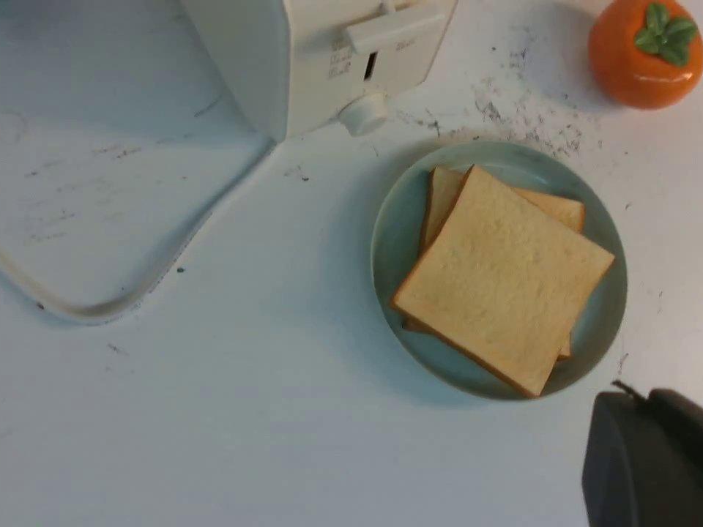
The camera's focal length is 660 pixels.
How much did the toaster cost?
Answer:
The photo can't tell me that.
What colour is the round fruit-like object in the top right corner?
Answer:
It is orange with a green leafy top.
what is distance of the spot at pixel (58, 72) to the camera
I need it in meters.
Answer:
0.427 m
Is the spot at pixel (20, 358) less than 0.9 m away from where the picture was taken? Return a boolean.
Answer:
true
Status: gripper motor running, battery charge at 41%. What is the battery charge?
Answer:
41%
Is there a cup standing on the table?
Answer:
No, there isn't.
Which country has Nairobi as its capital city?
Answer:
Kenya
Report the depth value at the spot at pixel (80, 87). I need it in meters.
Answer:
0.427 m
